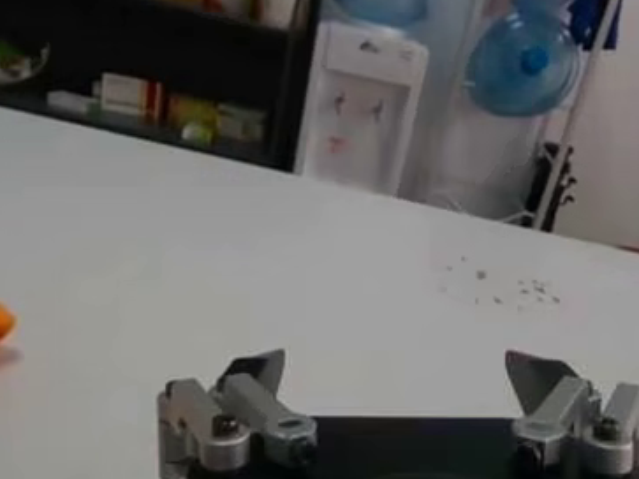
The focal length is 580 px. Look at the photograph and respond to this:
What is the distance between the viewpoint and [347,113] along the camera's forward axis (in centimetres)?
157.8

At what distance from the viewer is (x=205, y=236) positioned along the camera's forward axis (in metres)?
0.495

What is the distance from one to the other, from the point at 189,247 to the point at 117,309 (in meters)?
0.100

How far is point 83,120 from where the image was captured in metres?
1.772

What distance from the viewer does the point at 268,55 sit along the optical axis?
6.082 feet

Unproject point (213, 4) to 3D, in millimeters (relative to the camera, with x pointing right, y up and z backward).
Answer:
(-316, 713, -1760)

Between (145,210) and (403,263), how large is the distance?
233 mm

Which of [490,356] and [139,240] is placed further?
[139,240]

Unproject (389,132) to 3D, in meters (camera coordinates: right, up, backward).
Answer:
(0.199, 0.297, -1.590)

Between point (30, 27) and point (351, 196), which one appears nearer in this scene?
point (351, 196)

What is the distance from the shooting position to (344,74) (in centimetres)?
151.7

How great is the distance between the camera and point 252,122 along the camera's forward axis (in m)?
1.876

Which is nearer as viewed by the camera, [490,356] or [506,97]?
[490,356]

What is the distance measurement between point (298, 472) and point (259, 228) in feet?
1.302

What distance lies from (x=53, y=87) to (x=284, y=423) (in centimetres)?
211.9

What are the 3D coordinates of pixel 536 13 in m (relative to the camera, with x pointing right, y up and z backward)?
(0.587, 0.613, -1.498)

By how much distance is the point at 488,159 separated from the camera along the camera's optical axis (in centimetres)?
194.8

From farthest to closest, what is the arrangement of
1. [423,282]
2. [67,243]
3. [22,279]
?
1. [423,282]
2. [67,243]
3. [22,279]

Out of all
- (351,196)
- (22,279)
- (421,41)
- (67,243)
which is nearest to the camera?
(22,279)

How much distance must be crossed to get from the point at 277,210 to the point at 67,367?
10.97 inches

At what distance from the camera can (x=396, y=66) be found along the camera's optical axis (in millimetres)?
1483

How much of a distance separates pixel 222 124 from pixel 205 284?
1525 mm

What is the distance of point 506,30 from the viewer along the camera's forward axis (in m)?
1.485
